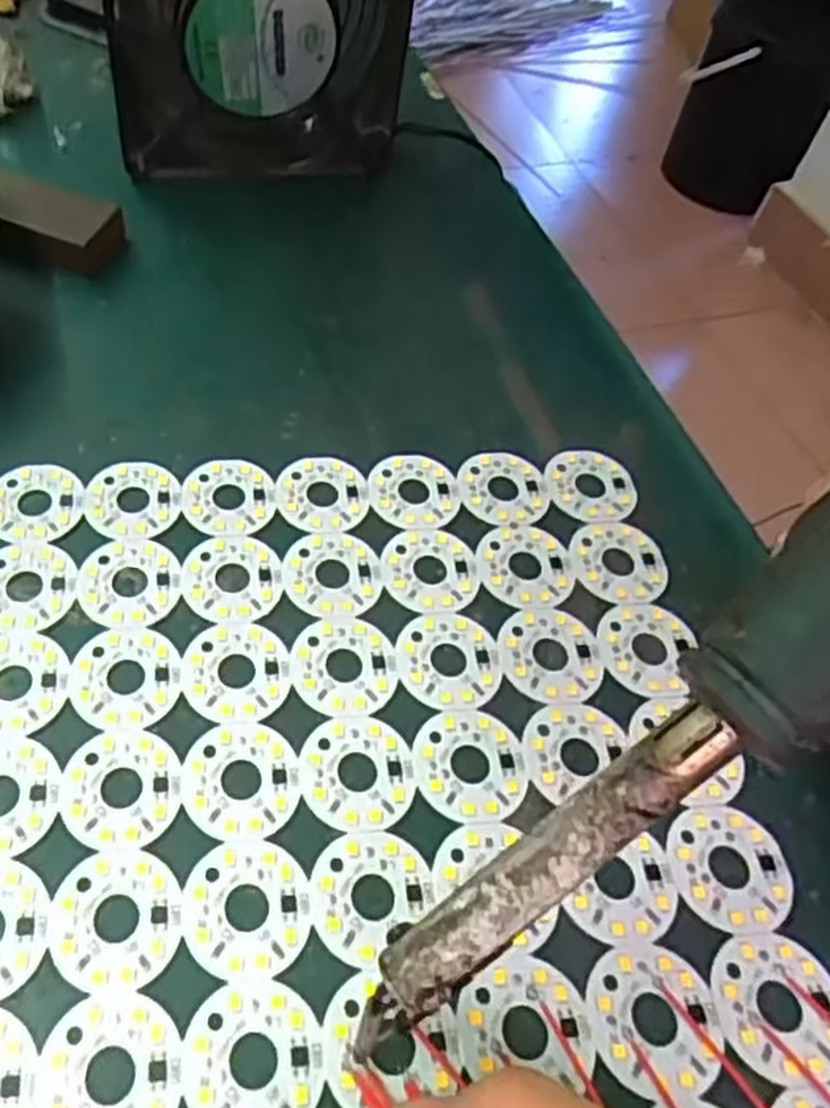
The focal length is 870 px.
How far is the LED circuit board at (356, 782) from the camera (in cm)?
22.9
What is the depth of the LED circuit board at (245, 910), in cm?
20.7
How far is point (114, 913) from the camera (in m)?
0.20
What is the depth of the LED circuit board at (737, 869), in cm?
22.1
